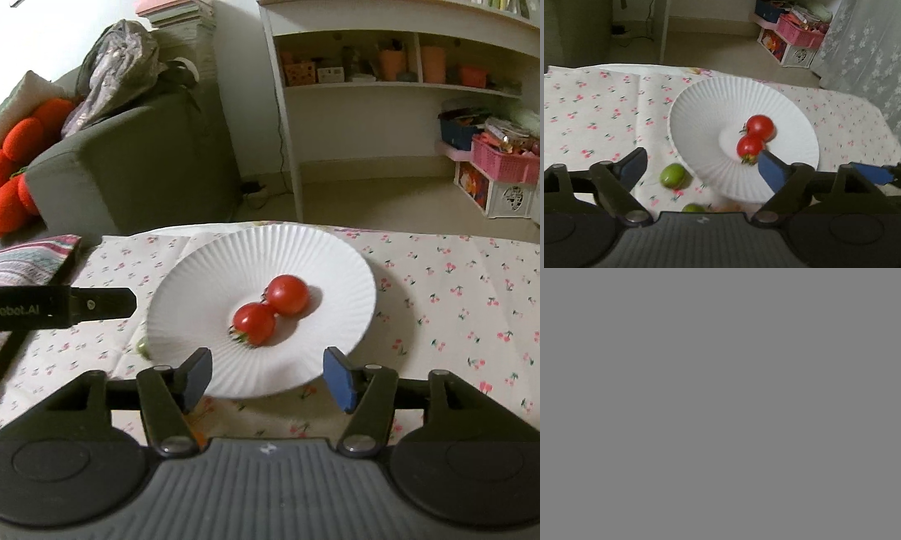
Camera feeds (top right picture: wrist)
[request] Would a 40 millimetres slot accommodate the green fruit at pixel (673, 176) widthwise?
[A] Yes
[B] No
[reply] [A] Yes
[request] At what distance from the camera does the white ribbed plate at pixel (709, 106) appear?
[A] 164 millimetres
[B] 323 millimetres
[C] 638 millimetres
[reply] [B] 323 millimetres
